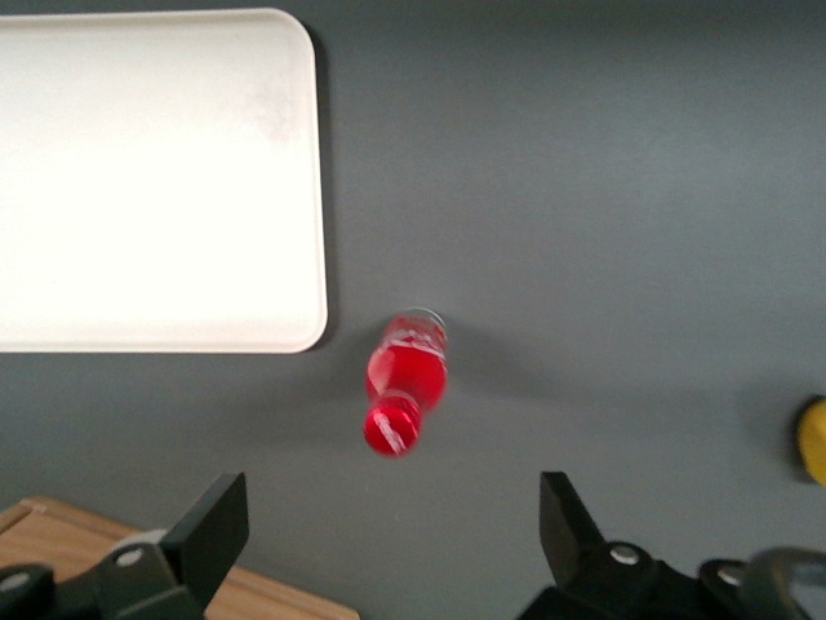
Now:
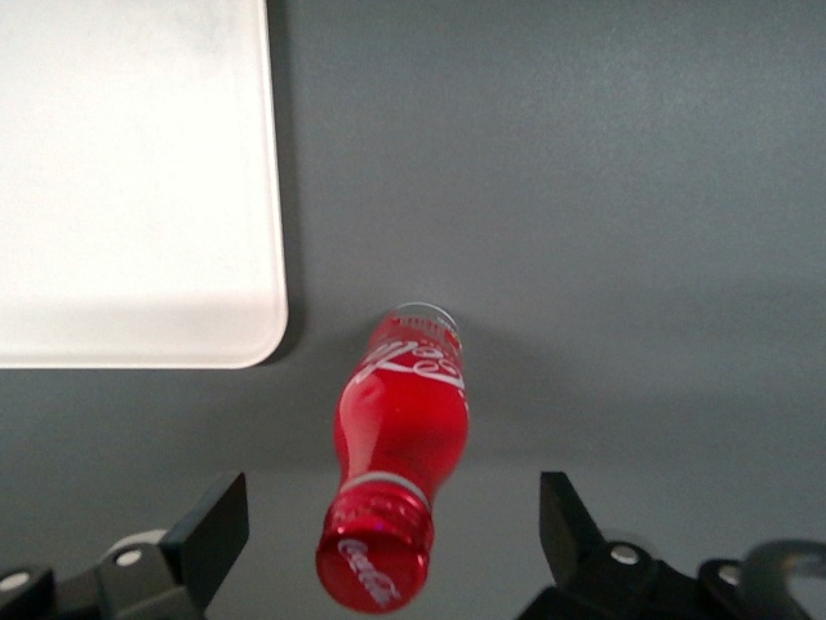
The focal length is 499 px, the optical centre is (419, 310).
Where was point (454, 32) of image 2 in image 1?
[442, 127]
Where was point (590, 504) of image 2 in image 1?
[540, 452]
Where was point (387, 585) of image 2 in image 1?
[398, 439]
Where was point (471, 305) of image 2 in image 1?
[454, 309]
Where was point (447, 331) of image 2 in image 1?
[436, 326]
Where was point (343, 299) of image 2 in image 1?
[366, 304]
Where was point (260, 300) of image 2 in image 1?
[308, 305]
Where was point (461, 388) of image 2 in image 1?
[442, 358]
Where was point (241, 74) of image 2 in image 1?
[299, 153]
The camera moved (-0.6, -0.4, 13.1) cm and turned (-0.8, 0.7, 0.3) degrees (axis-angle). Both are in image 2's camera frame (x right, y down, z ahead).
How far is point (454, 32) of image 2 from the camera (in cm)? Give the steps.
In image 1: (442, 127)
Lens distortion: small
Without the rotation = (442, 127) rotated by (0.8, -0.7, -0.3) degrees = (435, 119)
Shift in y = 119 - 32 = 87 px
Pixels from centre = 119 - 310 = -191 px
Depth = (focal length * move down - pixels from centre * move ahead) / shift = (499 * (-0.4) - (-191) * 13.1) / 87 = (-199.6 - (-2502.1)) / 87 = 2302.5 / 87 = 26.5 cm
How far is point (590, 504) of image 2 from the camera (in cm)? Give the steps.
In image 1: (540, 452)
Lens distortion: small
Without the rotation = (540, 452) rotated by (0.8, -0.7, -0.3) degrees = (534, 443)
Shift in y = 443 - 504 = -61 px
Pixels from centre = 443 - 310 = 133 px
Depth = (focal length * move down - pixels from centre * move ahead) / shift = (499 * (-0.4) - 133 * 13.1) / (-61) = (-199.6 - 1742.3) / (-61) = -1941.9 / (-61) = 31.8 cm
